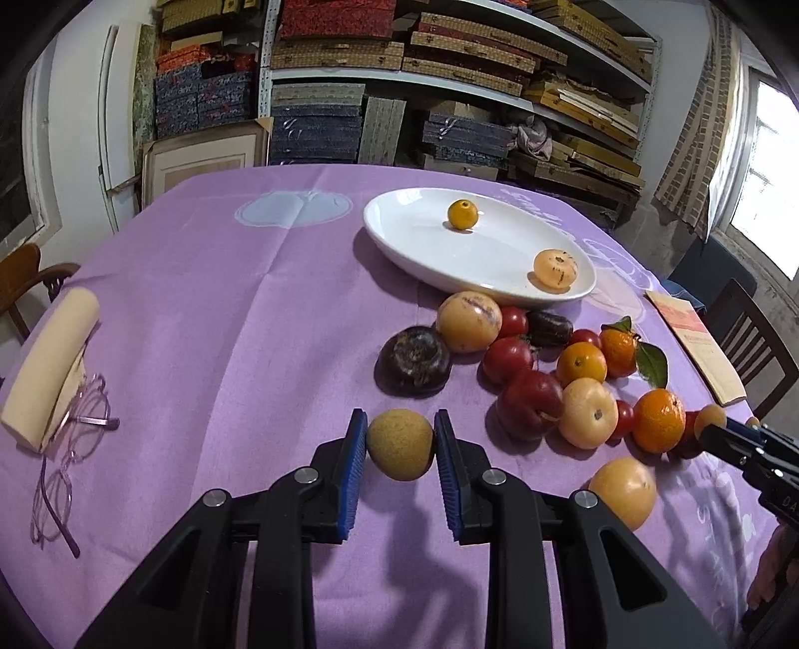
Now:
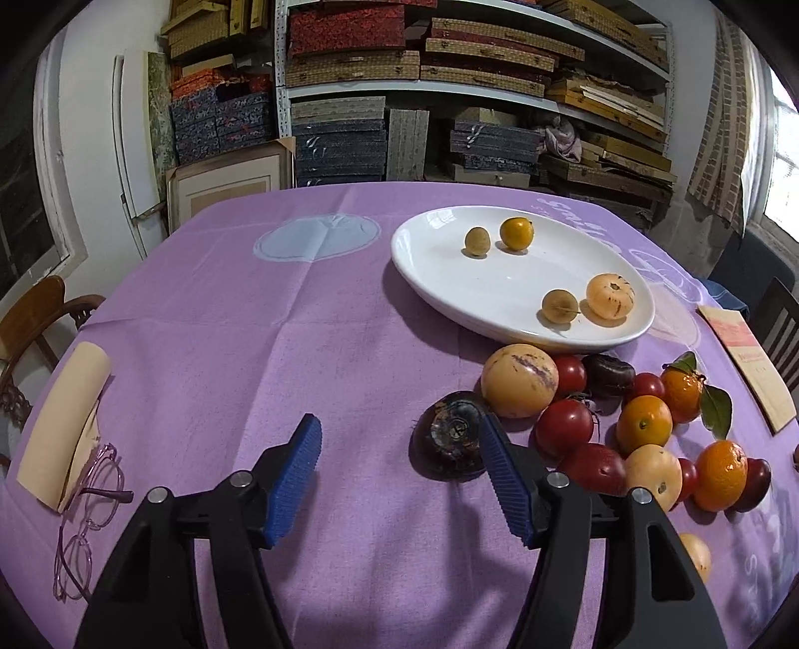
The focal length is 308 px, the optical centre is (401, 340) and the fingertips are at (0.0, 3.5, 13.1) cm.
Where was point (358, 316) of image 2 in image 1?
[331, 271]
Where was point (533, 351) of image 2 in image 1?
[480, 295]
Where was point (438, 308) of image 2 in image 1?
[401, 265]
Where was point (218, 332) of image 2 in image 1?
[203, 283]
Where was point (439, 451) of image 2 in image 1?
[400, 368]
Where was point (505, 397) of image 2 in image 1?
[455, 330]
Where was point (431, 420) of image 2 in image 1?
[394, 344]
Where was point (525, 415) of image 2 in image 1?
[473, 349]
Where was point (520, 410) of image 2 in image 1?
[468, 343]
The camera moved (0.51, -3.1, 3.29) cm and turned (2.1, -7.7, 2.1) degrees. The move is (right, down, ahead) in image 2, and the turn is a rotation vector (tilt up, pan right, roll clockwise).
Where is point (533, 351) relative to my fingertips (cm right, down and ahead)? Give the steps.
In image 1: (480, 295)
Lens distortion: small
Corrected for the turn = (480, 295) rotated by (-2.1, 7.7, -2.1) degrees = (524, 301)
Disparity in y = 301 - 351 = -50 px
Pixels from centre = 301 - 340 = -39 px
Depth = (focal length * move down - pixels from centre * move ahead) / disparity = (308 * (-3.1) - (-39) * 3.29) / (-50) = (-954.8 - (-128.31)) / (-50) = -826.49 / (-50) = 16.5 cm
Right of the camera: about 7.5 cm
Down from the camera: about 0.6 cm
Offset = (right, down, depth) - fingertips = (7.5, 0.6, 16.5) - (0.0, 3.5, 13.1) = (7.5, -2.9, 3.4) cm
Between the fingers? no
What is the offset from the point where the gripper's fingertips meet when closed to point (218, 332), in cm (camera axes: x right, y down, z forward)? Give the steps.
In image 1: (203, 283)
Lens distortion: too large to triangulate
Depth: about 22.4 cm
Right of the camera: about -15.3 cm
Down from the camera: about -0.6 cm
Offset = (right, down, depth) - fingertips = (-15.3, -0.6, 22.4) - (0.0, 3.5, 13.1) = (-15.3, -4.1, 9.3) cm
Between the fingers? no
